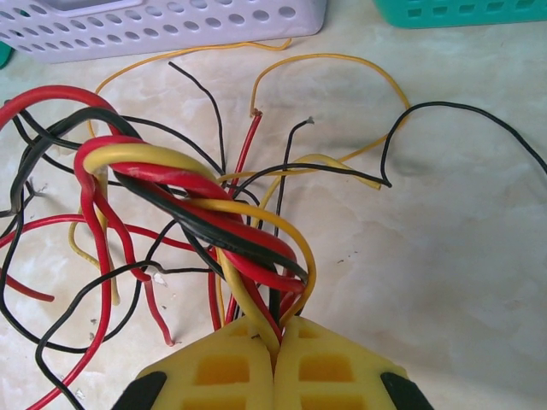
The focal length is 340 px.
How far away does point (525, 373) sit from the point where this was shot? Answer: approximately 126 millimeters
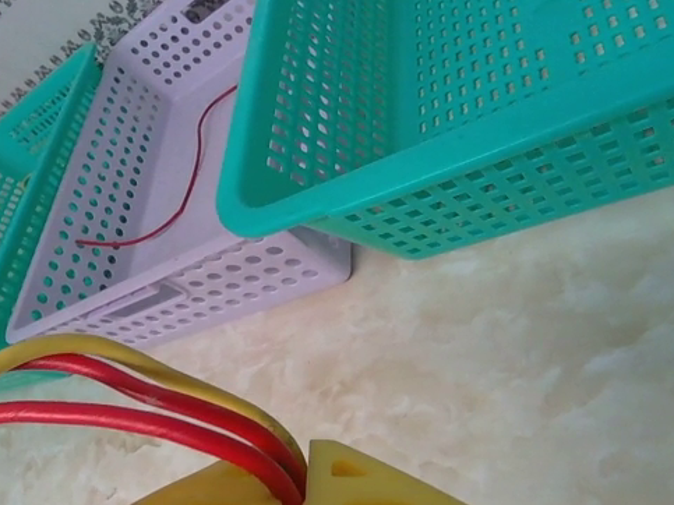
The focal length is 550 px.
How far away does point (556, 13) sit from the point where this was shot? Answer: approximately 319 millimeters
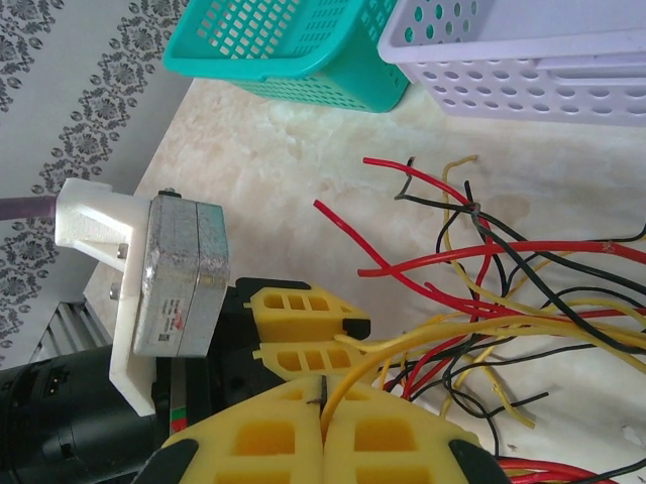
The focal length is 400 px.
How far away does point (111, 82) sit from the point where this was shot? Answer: approximately 583 millimeters
